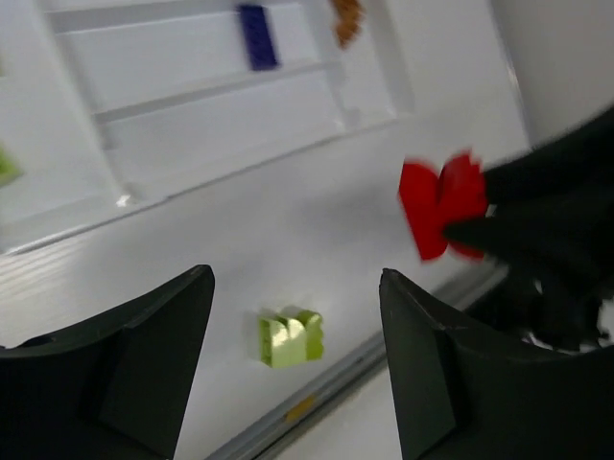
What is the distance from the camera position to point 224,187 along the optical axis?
0.381 m

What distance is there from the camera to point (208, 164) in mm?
371

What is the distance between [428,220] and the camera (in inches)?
8.48

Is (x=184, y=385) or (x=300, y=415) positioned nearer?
(x=184, y=385)

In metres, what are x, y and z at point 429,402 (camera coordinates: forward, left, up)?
(0.087, -0.028, -0.039)

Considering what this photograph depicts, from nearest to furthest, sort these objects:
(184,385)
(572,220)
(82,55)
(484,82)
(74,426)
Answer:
(74,426), (184,385), (572,220), (82,55), (484,82)

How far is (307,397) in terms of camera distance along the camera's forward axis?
0.421m

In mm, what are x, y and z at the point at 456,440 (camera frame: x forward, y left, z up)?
(75, -30, -41)

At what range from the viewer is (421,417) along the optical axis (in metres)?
0.093

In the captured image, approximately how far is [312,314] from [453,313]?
309 millimetres

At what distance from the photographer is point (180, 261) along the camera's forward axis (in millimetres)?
356

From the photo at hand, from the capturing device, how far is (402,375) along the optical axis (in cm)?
11.2

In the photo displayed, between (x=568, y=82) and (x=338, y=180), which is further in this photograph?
(x=568, y=82)

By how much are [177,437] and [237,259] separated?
0.275m

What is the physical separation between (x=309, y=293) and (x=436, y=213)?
0.789 ft

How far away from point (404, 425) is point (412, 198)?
128 millimetres

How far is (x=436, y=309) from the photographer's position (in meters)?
0.099

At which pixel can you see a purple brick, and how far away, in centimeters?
(257, 36), 39.3 centimeters
